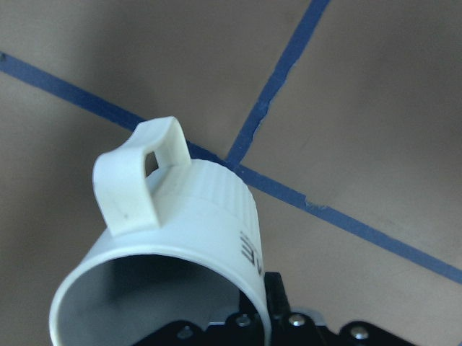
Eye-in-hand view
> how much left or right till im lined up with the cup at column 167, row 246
1.3 in to the left or so.
